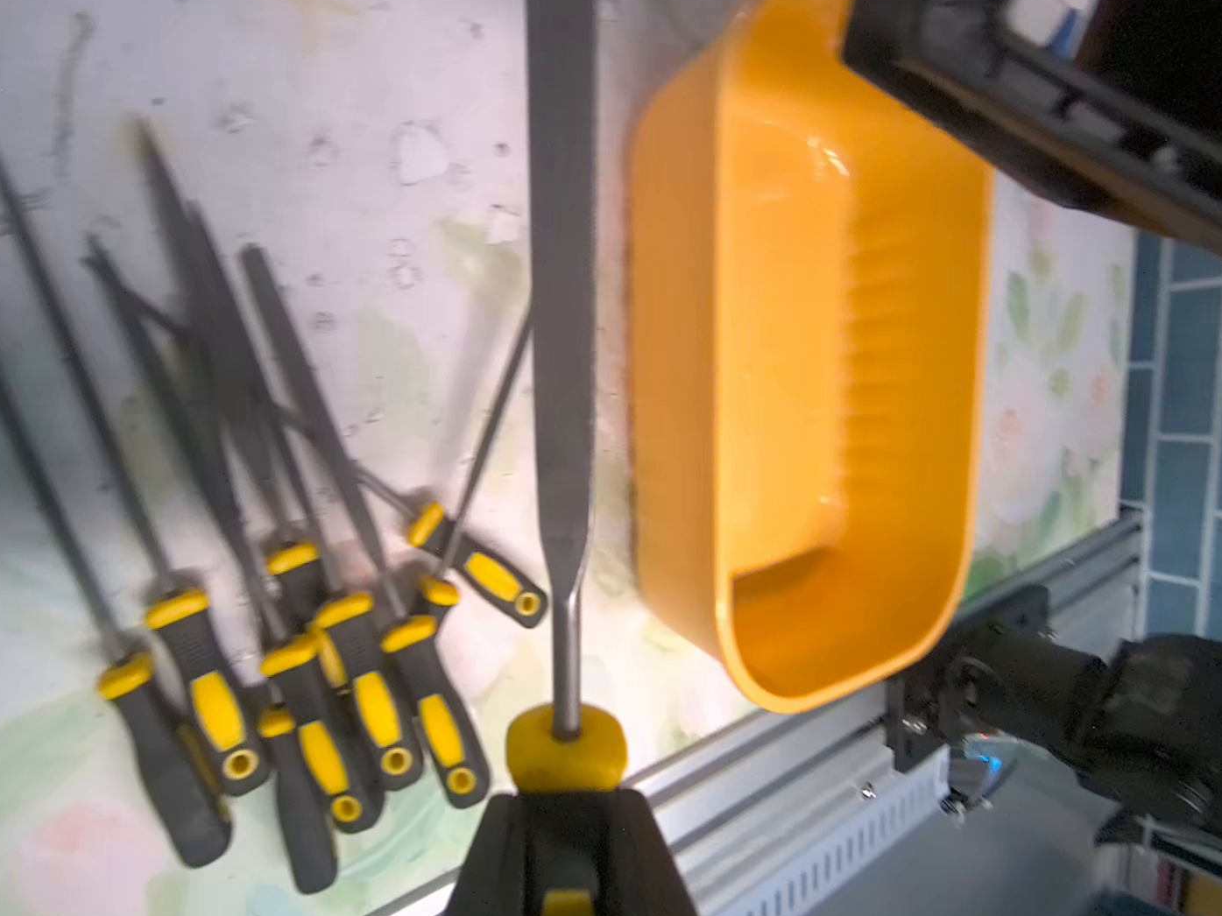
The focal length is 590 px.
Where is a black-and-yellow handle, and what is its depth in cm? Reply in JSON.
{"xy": [176, 776], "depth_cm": 16.6}
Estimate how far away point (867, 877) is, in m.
0.38
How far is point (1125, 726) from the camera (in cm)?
30.2
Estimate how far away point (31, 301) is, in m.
0.15
